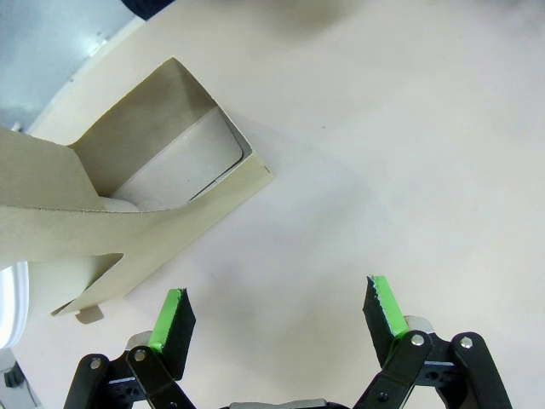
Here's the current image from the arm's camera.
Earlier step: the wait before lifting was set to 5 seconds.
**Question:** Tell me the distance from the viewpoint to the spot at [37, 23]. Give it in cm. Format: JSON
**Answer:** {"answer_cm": 89.0}

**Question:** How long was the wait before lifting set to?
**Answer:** 5 seconds

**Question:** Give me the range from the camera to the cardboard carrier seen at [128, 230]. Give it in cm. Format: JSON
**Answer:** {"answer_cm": 14.6}

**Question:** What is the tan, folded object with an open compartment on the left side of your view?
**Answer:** It is a cardboard carrier.

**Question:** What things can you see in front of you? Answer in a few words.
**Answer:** Cardboard carrier, white rounded object, pale tabletop, gripper fingers

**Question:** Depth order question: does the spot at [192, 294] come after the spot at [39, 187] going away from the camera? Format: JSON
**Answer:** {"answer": true}

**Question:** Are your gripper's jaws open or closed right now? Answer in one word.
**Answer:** Open

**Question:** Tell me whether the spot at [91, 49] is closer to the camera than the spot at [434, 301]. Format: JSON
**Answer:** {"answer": false}

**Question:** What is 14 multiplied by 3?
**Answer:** 14 multiplied by 3 is 42.

